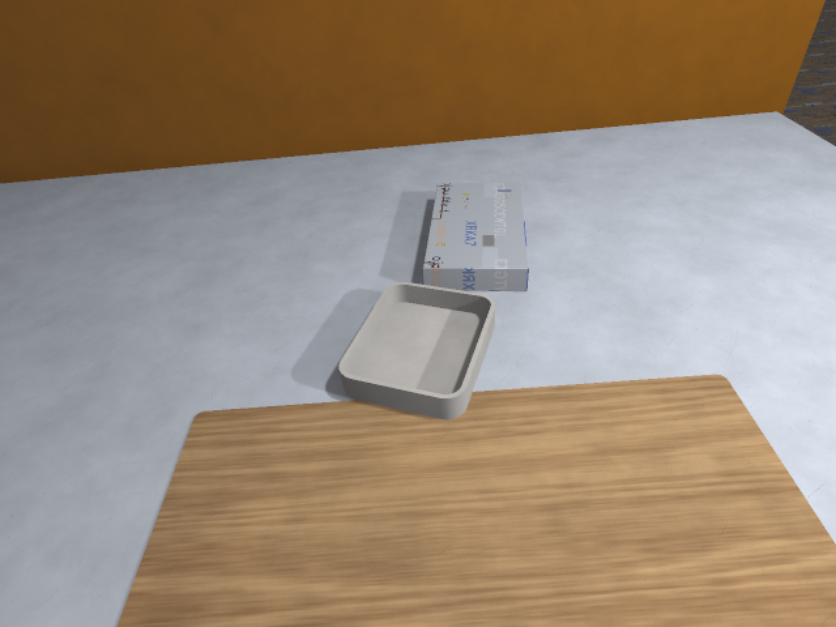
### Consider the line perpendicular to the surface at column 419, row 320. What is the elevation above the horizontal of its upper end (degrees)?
about 90 degrees

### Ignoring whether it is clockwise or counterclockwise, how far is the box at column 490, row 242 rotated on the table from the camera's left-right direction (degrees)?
about 84 degrees

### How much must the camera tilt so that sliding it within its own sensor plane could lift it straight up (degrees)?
about 40 degrees

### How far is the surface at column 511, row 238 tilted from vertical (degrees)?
about 90 degrees

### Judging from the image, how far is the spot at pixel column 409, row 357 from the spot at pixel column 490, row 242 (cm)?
about 18.0 centimetres

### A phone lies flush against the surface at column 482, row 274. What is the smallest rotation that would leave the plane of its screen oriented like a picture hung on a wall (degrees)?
about 2 degrees

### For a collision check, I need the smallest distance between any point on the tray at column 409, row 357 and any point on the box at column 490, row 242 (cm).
about 2.6 centimetres

